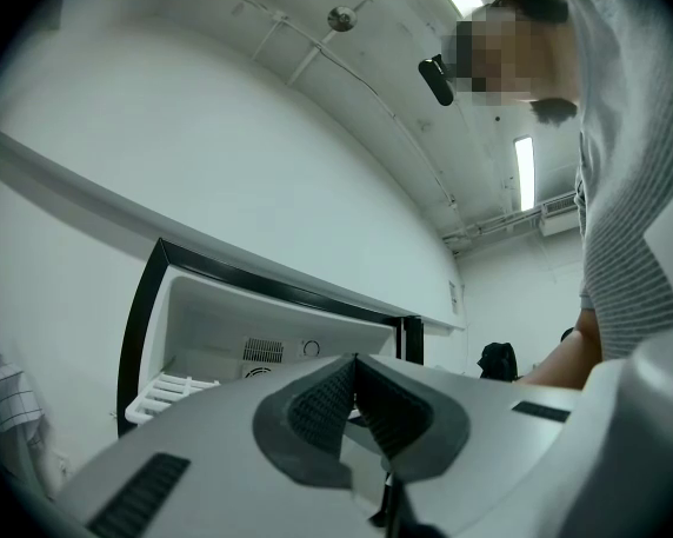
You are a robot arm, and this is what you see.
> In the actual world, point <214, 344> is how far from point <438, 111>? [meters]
2.532
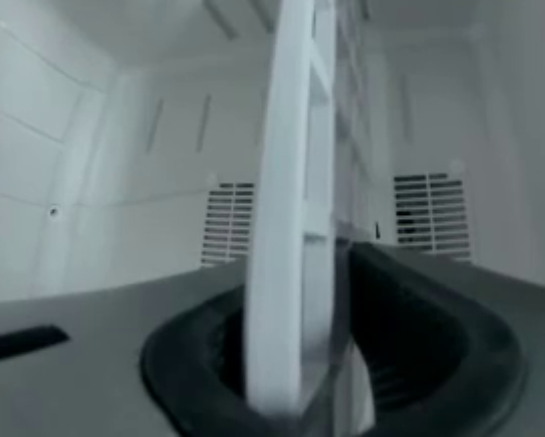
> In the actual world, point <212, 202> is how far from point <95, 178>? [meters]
0.151
